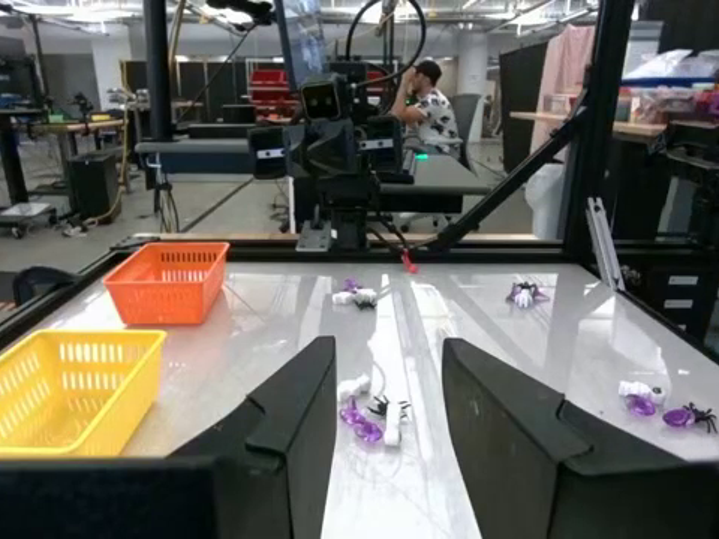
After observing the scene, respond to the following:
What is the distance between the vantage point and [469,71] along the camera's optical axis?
14.695 ft

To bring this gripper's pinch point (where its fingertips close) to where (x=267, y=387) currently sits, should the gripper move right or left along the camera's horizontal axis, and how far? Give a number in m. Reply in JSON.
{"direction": "left", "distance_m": 0.023}

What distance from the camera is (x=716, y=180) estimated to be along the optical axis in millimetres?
722

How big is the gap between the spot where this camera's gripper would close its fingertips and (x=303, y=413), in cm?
4.4

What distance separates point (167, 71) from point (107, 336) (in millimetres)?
905

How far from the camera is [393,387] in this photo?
42.4cm

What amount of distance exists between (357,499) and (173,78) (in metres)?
1.11

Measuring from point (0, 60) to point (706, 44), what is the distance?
15.393ft

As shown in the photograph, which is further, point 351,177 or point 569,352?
point 351,177

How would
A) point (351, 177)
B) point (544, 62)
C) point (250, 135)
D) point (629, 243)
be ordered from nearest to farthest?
1. point (250, 135)
2. point (351, 177)
3. point (629, 243)
4. point (544, 62)

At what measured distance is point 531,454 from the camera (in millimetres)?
66

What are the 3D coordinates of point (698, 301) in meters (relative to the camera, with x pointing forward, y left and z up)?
(0.782, -0.542, -0.052)

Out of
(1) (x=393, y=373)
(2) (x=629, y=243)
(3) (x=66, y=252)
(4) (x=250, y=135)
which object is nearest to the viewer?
(1) (x=393, y=373)

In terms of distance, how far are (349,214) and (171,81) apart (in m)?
0.67

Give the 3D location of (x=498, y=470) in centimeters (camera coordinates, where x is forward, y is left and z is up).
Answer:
(7.7, -2.2, -3.2)

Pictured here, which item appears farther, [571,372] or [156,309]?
[156,309]

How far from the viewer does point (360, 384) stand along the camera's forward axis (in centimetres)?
41.6

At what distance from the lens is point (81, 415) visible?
0.39 meters

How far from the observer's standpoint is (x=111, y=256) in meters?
0.73

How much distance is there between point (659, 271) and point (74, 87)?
5224 mm

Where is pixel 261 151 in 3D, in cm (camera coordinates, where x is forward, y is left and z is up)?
(59.5, 12.1, 14.4)

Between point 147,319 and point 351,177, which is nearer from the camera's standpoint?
point 147,319

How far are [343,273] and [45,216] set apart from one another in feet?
13.77

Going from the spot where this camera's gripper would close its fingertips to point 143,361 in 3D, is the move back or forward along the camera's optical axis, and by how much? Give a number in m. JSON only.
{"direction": "forward", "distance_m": 0.247}

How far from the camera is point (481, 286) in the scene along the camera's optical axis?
2.194 feet

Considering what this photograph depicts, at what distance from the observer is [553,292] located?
65.2 cm

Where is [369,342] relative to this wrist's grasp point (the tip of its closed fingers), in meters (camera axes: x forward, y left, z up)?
(0.396, -0.002, -0.056)
